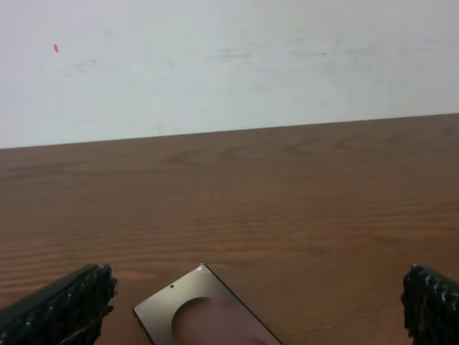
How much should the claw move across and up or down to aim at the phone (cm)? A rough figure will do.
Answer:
left by 5 cm and down by 16 cm
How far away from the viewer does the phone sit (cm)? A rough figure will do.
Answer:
about 27 cm
